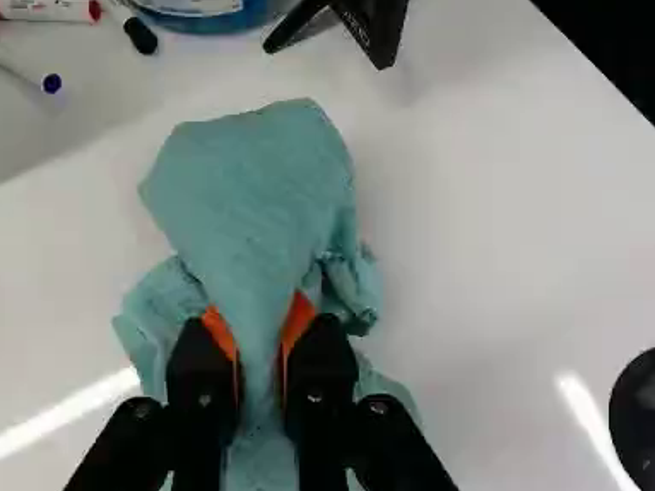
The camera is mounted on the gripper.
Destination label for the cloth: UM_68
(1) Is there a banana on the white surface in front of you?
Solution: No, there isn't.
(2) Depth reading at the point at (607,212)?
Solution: 27.5 centimeters
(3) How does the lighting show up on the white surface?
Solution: As bright, glossy reflections.
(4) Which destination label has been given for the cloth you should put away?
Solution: UM_68
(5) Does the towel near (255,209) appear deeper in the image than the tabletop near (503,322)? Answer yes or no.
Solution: no
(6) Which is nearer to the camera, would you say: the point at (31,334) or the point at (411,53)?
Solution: the point at (31,334)
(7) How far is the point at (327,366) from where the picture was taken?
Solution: 12.4 centimeters
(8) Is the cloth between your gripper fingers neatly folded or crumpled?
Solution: Crumpled.
